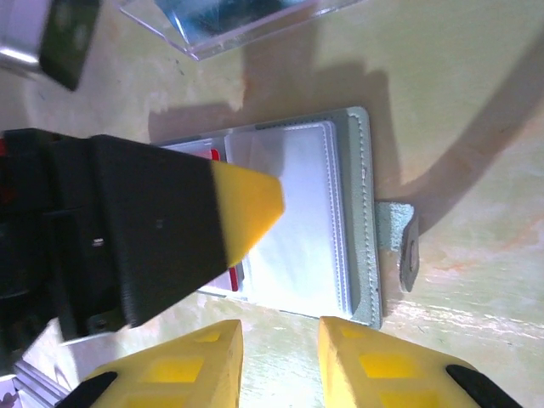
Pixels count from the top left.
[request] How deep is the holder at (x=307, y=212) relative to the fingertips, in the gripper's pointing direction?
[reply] 0.074 m.
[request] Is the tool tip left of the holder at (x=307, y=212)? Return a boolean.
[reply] True
